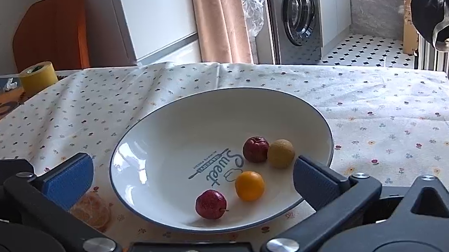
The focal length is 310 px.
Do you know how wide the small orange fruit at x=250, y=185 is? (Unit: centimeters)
I'd say 2.5 centimeters.
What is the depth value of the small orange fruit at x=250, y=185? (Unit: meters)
0.242 meters.
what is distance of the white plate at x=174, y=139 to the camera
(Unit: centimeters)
34.5 centimeters, roughly.
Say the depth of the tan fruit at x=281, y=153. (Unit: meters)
That's 0.271 meters.
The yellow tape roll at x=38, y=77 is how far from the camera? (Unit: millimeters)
The camera is 591 millimeters from the yellow tape roll at x=38, y=77.
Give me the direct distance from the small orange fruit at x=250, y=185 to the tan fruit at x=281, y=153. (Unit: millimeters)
Somewhere around 49 millimeters.
